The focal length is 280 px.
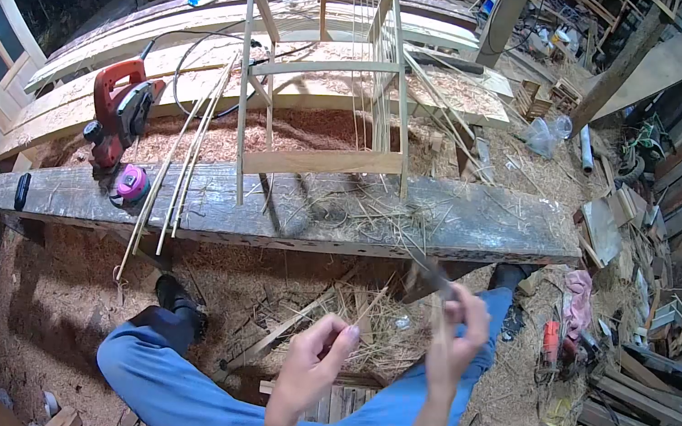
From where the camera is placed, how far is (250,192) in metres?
0.414

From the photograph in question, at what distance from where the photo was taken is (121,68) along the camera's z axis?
38.2cm

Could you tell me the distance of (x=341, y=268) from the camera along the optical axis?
0.856 metres

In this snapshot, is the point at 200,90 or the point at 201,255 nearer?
the point at 200,90

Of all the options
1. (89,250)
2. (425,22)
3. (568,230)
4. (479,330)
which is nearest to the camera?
(479,330)

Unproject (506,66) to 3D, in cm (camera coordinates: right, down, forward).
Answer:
(130.0, -116.2, 168.2)

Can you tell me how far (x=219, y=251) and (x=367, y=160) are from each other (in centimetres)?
68.2

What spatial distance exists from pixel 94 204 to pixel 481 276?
46.85 inches

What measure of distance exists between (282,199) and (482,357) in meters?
0.604

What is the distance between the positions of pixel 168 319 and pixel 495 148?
149.9 cm

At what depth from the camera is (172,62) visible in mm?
557

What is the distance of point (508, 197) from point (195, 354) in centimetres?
94.9

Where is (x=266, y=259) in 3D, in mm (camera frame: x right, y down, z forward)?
(-234, 144, 845)

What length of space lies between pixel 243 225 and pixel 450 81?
572 millimetres

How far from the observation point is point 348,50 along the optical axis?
593mm

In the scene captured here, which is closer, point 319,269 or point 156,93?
point 156,93

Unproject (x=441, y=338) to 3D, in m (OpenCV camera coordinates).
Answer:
(0.123, 0.150, 0.299)

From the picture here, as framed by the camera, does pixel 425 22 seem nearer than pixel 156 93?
No

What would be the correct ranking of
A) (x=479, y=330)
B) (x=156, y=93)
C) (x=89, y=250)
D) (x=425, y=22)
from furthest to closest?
1. (x=89, y=250)
2. (x=425, y=22)
3. (x=156, y=93)
4. (x=479, y=330)

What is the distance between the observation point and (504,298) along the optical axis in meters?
0.775

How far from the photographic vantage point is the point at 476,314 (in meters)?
0.296

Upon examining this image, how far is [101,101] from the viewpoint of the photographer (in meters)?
0.360

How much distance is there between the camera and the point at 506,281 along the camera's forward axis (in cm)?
87.0
